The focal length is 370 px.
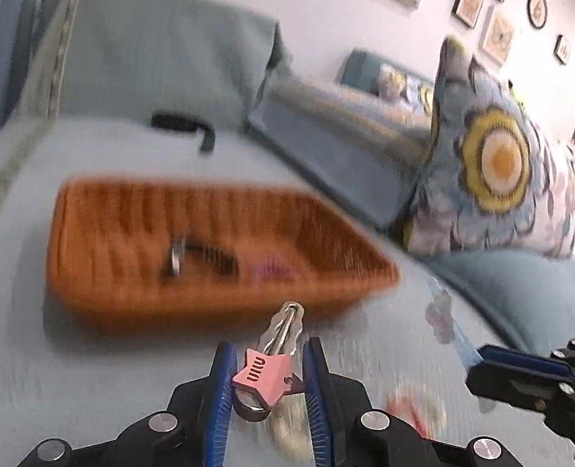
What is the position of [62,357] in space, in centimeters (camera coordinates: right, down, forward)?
(-15.6, 8.4, 21.2)

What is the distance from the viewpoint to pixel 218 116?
115.0cm

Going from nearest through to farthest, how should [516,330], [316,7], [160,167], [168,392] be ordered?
[168,392]
[516,330]
[160,167]
[316,7]

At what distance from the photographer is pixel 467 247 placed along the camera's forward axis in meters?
0.585

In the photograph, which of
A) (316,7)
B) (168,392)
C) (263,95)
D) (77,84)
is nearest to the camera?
(168,392)

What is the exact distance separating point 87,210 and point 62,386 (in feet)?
0.621

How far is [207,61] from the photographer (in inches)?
42.91

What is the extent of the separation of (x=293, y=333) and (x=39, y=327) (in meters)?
0.209

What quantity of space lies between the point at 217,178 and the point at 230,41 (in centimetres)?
70.7

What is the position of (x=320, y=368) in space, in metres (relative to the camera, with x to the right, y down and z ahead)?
(0.010, 0.038, 0.099)

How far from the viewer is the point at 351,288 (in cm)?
28.9

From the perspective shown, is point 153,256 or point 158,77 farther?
point 158,77

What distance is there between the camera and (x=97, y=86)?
3.104 feet

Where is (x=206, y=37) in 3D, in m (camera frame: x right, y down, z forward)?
(-0.254, -0.643, 1.065)

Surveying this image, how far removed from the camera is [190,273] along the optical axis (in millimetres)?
311

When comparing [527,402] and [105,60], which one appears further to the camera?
[105,60]

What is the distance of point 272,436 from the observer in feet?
0.696

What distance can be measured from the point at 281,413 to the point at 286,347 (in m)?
0.118

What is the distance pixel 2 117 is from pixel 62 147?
1.539ft

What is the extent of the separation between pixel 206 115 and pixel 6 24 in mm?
718

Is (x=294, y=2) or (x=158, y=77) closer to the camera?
(x=158, y=77)

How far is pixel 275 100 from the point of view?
112.7cm

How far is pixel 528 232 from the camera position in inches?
24.06
